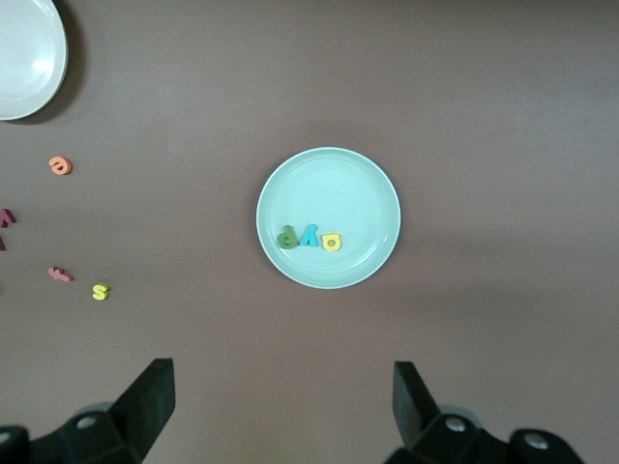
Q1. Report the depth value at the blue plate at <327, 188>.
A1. 524 mm

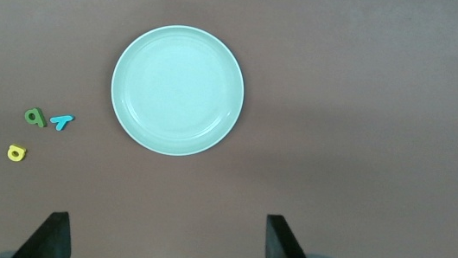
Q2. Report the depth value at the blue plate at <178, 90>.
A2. 520 mm

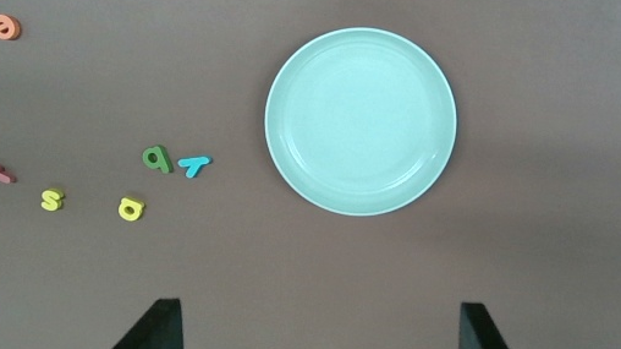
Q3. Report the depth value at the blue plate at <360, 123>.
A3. 509 mm

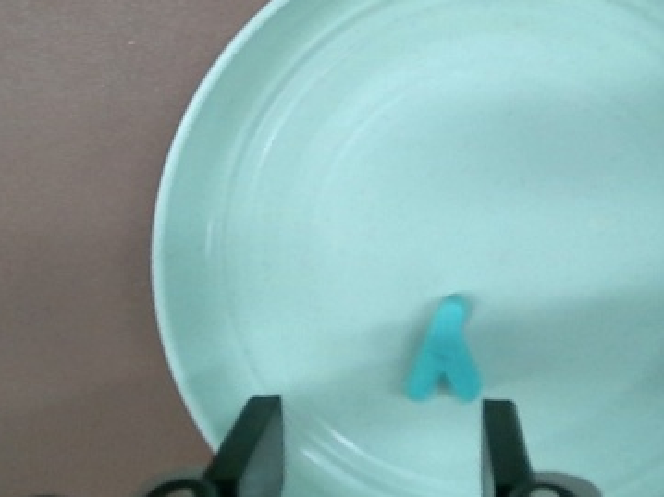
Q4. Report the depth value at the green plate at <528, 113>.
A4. 210 mm

